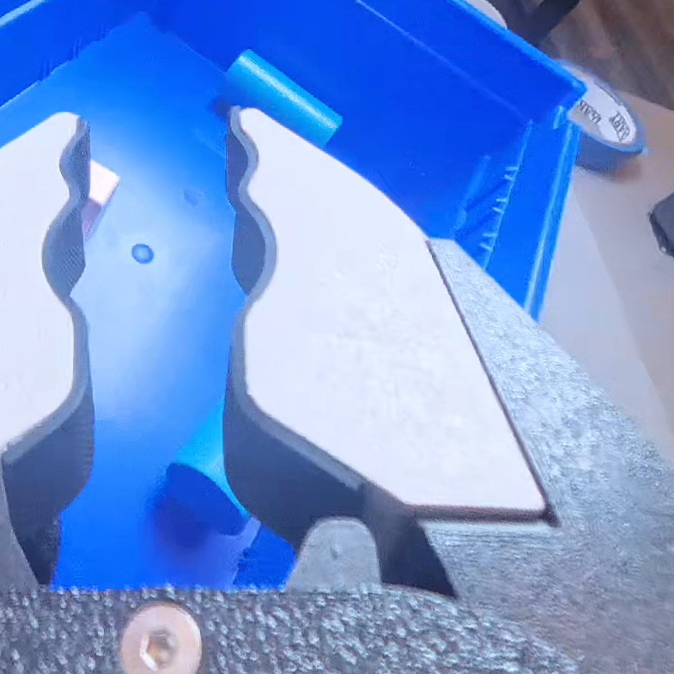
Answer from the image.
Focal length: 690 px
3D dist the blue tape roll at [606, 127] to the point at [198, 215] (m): 0.397
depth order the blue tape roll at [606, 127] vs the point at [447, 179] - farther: blue tape roll at [606, 127]
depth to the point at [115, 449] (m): 0.242
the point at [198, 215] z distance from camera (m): 0.302
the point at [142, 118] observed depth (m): 0.308
